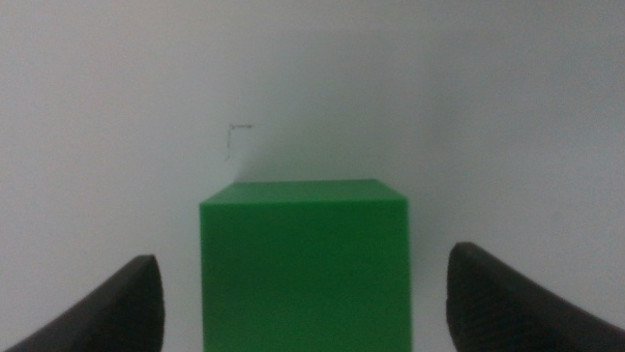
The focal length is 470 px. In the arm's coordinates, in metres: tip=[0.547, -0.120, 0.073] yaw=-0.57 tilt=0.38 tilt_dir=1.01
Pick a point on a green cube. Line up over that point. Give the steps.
Green cube: at (306, 290)
Spot straight below the gripper: (313, 280)
Error right in the image ≈ -0.001 m
Error up in the image ≈ 0.002 m
Image right, in the arm's axes = (cos(yaw), sin(yaw)) = (cos(-0.57), sin(-0.57)) = (0.842, -0.540)
Image up, in the arm's axes = (-sin(yaw), cos(yaw)) = (0.540, 0.842)
Move = error right * image right + error up * image up = -0.001 * (0.842, -0.540) + 0.002 * (0.540, 0.842) = (0.000, 0.002) m
Target = tip + move = (0.547, -0.120) + (0.000, 0.002) = (0.547, -0.118) m
Distance to move = sqrt(0.000^2 + 0.002^2) = 0.002 m
Lined up before moving (within 0.02 m)? 0.002 < 0.02, so yes
